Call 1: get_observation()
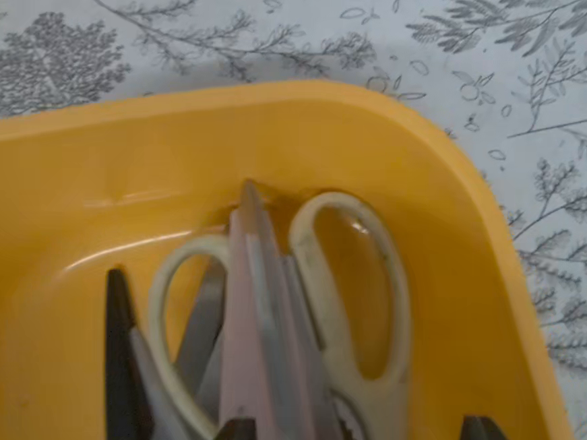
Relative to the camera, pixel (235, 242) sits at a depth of 5.6 in.
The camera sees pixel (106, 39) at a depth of 7.7 in.
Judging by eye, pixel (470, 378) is 5.1 in from the camera.
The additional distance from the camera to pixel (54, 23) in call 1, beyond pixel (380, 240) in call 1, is 1.4 in.
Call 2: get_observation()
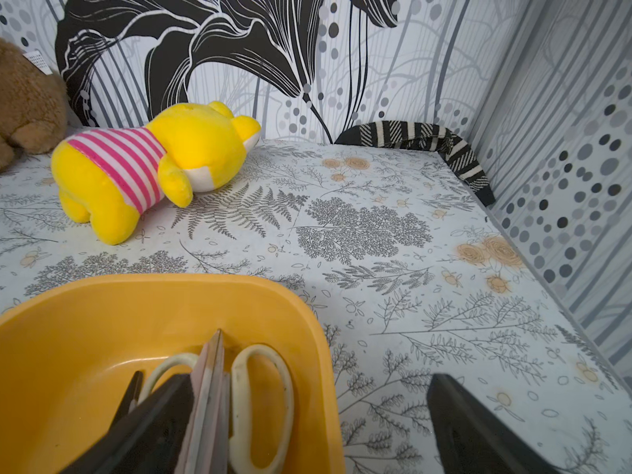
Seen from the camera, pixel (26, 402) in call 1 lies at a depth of 6.2 in.
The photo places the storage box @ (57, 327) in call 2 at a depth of 5.3 in.
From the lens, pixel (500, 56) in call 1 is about 7.5 in away.
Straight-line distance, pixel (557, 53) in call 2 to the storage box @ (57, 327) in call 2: 21.0 in.
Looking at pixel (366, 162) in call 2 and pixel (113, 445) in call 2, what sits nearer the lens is pixel (113, 445) in call 2.
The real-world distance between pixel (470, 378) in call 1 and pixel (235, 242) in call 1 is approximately 3.1 in.
